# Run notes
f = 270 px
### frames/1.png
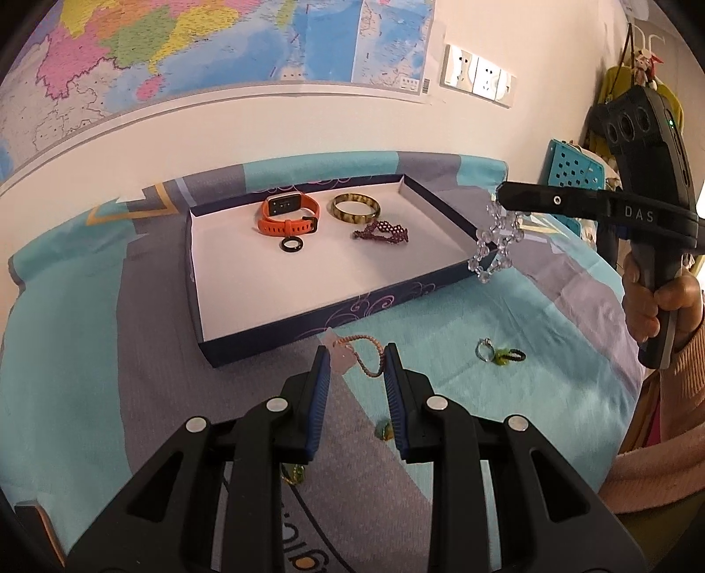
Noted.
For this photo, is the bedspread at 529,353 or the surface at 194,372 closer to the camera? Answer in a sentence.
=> Checking the bedspread at 529,353 against the surface at 194,372, the one with less depth is the surface at 194,372.
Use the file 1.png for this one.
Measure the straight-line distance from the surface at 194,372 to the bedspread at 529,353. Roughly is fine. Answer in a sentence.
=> The Euclidean distance from the surface at 194,372 to the bedspread at 529,353 measures 28 cm.
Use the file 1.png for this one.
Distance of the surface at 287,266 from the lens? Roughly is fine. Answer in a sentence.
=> Along the camera's viewing axis, the surface at 287,266 is 25 cm out.
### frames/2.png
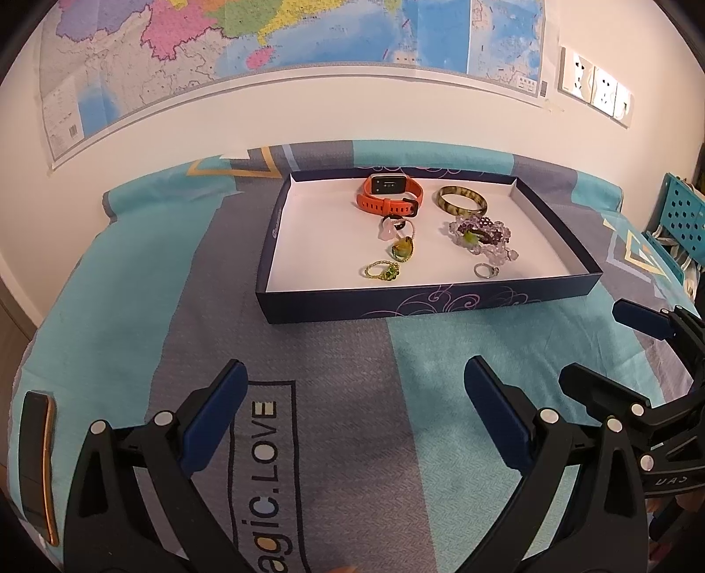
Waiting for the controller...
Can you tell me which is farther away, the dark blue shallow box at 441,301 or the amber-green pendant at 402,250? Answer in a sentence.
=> Of the dark blue shallow box at 441,301 and the amber-green pendant at 402,250, the more distant from the viewpoint is the amber-green pendant.
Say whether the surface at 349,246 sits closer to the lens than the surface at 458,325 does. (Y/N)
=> N
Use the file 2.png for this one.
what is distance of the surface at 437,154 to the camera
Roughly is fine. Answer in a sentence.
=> Seen from the camera, the surface at 437,154 lies at a depth of 34 cm.
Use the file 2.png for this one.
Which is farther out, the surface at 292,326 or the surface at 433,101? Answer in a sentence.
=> Looking at the surface at 292,326 and the surface at 433,101, the one further back is the surface at 433,101.
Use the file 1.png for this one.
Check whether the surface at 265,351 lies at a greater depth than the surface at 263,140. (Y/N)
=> N
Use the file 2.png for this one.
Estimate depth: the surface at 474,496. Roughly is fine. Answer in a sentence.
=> The camera sees the surface at 474,496 at a depth of 10 cm.
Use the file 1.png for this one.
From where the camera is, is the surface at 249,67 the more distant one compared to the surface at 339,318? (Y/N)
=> Y
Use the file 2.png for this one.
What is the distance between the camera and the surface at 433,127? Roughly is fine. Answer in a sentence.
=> The distance from the camera to the surface at 433,127 is 33 cm.
